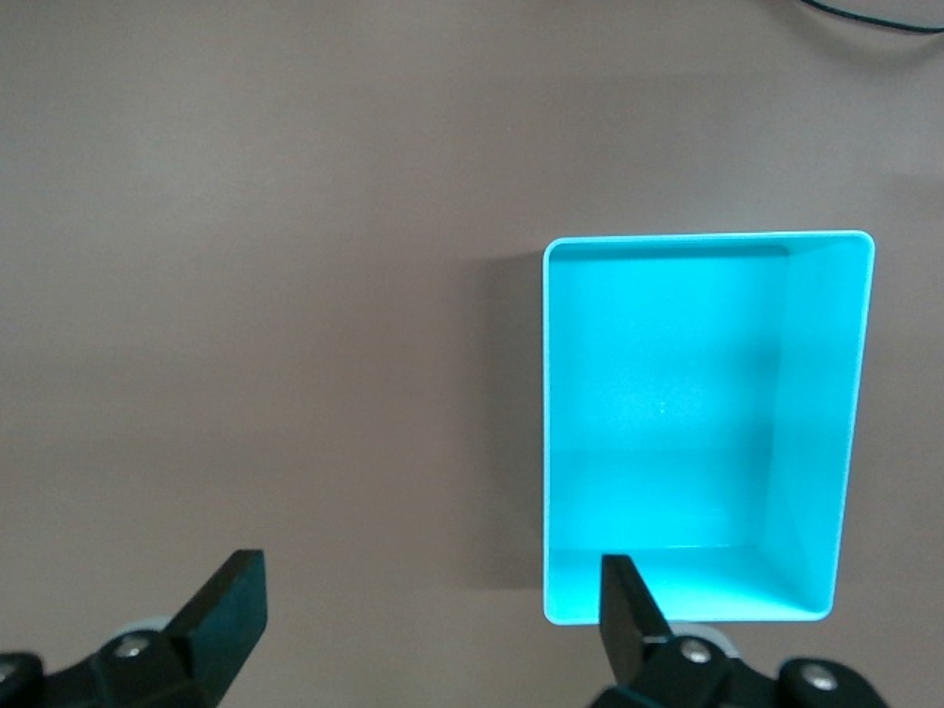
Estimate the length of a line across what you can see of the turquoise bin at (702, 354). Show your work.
Actual size ≈ 25.1 cm
Edge pixels: (545, 427), (853, 427)
Size in pixels = 853 - 545 = 308 px
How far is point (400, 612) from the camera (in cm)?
59.2
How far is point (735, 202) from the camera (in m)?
0.499
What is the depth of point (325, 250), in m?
0.515
